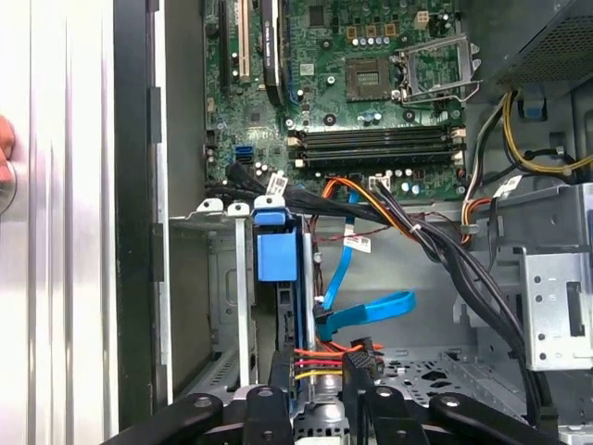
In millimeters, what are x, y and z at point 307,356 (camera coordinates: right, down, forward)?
(7, 72, 204)

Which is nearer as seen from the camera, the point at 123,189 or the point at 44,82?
the point at 123,189

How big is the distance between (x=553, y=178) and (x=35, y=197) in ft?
1.637

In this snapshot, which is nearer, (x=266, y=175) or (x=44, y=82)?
(x=266, y=175)

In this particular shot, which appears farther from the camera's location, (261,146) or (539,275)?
(261,146)

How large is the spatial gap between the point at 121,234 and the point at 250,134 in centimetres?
19.1

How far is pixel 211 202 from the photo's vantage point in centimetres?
20.7

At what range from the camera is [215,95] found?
358 mm

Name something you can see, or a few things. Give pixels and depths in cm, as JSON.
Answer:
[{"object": "disk", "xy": [279, 279], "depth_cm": 20.5}]

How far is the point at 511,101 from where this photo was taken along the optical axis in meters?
0.327

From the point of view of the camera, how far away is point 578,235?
19.9 centimetres

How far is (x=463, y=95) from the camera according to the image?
330 mm

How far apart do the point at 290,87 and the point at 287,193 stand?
0.120 meters

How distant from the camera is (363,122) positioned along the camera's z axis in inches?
13.70

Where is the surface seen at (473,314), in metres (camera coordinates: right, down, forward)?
(0.143, 0.070, 0.292)

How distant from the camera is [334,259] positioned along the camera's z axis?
0.359 metres

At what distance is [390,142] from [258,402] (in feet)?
0.928

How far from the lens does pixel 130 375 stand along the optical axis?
19.0cm
